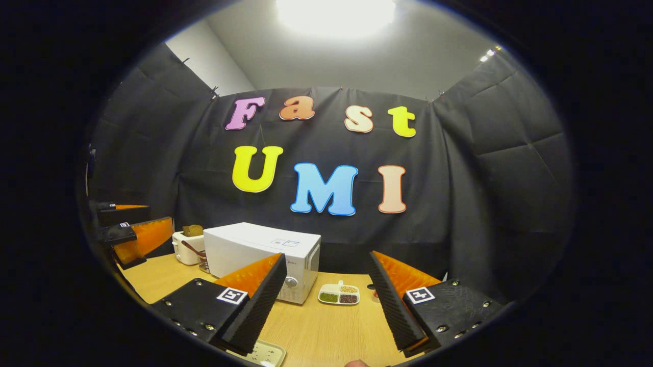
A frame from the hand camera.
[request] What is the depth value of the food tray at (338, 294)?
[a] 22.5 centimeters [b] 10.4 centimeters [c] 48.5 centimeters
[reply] c
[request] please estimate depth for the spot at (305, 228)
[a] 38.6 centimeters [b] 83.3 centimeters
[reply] b
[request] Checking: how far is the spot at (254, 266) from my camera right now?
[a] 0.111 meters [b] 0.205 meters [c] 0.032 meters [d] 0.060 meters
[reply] a
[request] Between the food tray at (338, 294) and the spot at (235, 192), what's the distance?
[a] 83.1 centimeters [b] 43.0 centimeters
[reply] a
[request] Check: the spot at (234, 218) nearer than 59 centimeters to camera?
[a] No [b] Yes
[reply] a
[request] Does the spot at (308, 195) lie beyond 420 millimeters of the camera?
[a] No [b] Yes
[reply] b
